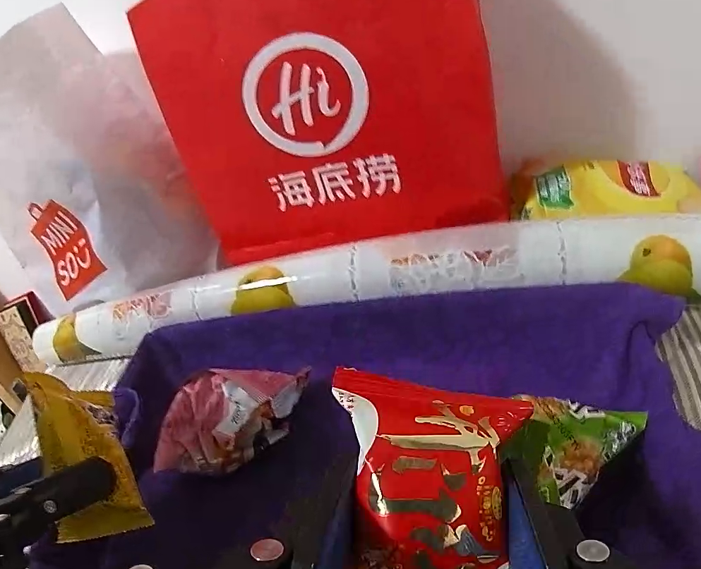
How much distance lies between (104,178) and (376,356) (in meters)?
0.26

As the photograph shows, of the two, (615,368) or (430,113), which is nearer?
(615,368)

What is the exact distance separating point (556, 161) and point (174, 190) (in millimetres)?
323

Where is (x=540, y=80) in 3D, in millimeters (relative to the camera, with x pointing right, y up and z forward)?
(148, 179, 313)

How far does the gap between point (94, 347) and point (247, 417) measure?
9.61 inches

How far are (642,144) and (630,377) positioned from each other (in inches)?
10.20

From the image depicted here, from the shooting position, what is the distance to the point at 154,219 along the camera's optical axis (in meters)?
0.34

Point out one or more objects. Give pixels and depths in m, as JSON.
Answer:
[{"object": "red snack packet", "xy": [433, 512], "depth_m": 0.087}, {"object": "green packet", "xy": [577, 449], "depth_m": 0.136}]

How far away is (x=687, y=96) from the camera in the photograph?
0.27 metres

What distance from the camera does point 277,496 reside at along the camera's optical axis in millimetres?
201

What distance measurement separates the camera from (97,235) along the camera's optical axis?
1.075 ft

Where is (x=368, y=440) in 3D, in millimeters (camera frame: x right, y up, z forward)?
(4, -38, 101)

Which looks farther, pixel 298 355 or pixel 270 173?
pixel 270 173

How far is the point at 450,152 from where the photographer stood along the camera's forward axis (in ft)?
0.85

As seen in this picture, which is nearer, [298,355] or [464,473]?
[464,473]

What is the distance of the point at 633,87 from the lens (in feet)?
0.94

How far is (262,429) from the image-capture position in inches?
8.33

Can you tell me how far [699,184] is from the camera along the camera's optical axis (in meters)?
0.27
